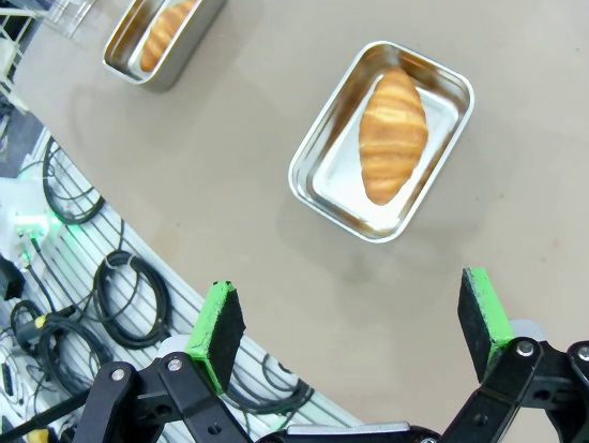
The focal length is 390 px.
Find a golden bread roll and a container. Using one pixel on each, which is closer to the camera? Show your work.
Golden bread roll: pixel (393, 131), depth ≈ 37.1 cm
Container: pixel (325, 174), depth ≈ 43.0 cm
Depths: 37.1 < 43.0
Closer to the camera: golden bread roll
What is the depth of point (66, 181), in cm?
68.8
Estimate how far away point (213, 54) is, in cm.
47.9
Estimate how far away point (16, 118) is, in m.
1.778
